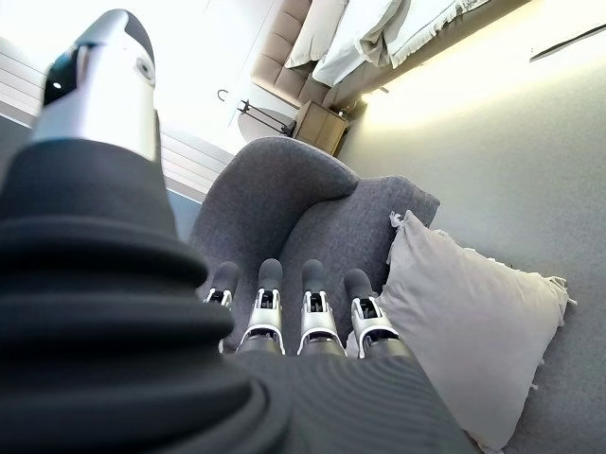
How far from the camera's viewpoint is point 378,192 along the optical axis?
2.574ft

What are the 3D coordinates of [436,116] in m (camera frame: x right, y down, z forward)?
(0.695, -0.429, 1.377)

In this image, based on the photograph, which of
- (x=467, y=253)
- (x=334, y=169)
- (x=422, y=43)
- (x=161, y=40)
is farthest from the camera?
(x=161, y=40)

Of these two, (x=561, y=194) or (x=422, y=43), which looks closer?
(x=561, y=194)

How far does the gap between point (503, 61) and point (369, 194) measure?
0.865m

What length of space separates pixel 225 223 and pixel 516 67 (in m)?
1.221

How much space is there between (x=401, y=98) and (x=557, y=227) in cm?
120.5

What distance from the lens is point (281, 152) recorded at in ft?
3.157

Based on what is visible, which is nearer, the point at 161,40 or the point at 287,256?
the point at 287,256

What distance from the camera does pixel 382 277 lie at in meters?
0.729

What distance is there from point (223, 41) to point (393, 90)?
1262 millimetres

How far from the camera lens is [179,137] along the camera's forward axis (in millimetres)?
2120

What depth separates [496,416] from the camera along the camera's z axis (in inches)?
23.58

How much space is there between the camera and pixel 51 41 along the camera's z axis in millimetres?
1900

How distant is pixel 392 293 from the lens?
24.96 inches

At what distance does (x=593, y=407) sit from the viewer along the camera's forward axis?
0.557 meters

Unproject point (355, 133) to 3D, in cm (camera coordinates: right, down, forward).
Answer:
(50.3, -54.5, 210.7)

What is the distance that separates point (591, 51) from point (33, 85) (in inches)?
105.26

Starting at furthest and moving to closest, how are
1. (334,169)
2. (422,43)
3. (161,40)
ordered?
(161,40) → (422,43) → (334,169)

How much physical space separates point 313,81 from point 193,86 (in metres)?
0.960

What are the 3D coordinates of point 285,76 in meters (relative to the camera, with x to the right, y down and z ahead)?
(0.006, -1.085, 2.403)

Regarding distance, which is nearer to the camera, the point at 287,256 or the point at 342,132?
the point at 287,256

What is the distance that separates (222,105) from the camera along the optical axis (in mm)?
2226
